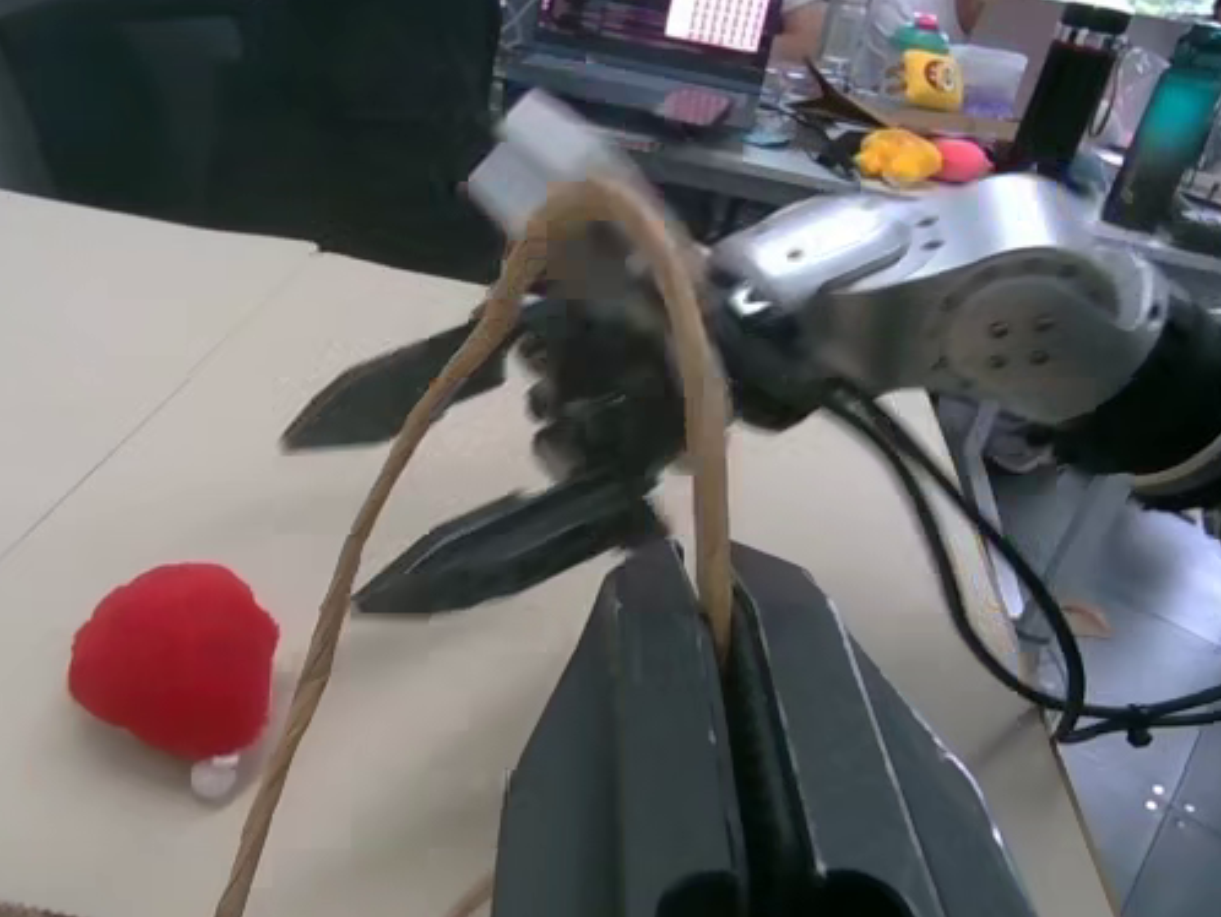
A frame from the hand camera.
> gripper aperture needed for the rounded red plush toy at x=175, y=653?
60 millimeters.
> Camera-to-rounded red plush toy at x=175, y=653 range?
287 millimeters.
